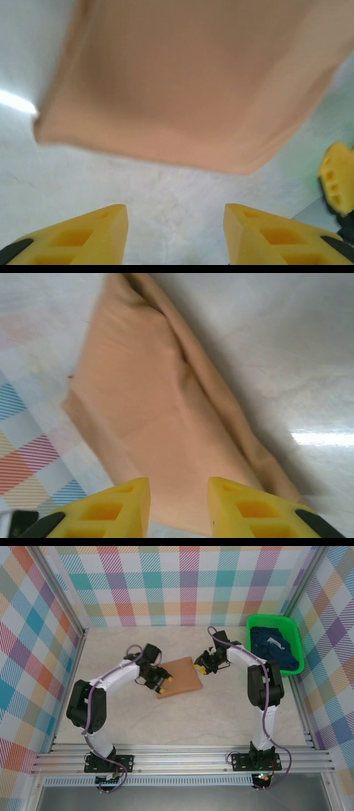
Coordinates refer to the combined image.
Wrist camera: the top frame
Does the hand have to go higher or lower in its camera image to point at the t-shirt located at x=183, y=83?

up

